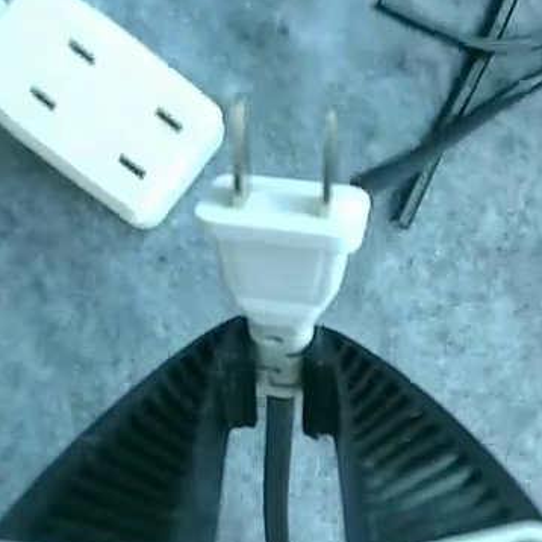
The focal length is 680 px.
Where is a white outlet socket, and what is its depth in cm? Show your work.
Location: (88, 100)
Edges: (35, 150), (126, 33)
Size in the image = sqrt((126 - 35)**2 + (150 - 33)**2) = 148 px
Actual size ~ 3.0 cm
Depth = focal length * actual size / size in the image = 680 * 3.0 / 148 = 13.8 cm
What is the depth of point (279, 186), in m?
0.107
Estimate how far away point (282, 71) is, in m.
0.163
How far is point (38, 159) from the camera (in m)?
0.152
